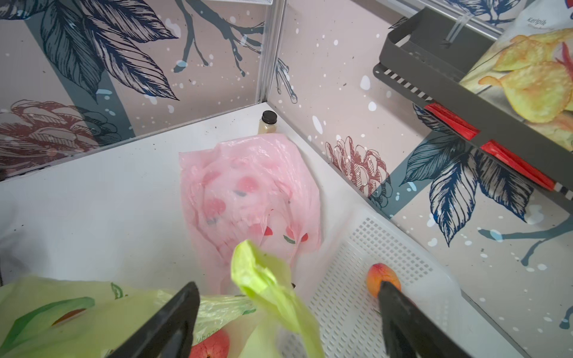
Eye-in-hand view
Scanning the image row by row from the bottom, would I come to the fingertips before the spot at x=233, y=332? No
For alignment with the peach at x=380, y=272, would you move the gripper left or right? Right
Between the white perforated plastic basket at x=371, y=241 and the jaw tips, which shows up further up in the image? The white perforated plastic basket at x=371, y=241
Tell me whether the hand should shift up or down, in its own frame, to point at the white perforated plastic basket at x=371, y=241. Down
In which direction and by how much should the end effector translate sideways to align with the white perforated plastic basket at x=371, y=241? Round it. 8 inches right
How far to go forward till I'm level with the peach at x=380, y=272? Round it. 9 inches
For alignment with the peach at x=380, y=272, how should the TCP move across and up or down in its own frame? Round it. 8 inches right, then 11 inches down
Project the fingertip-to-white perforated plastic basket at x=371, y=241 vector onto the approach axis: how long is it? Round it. 12 inches
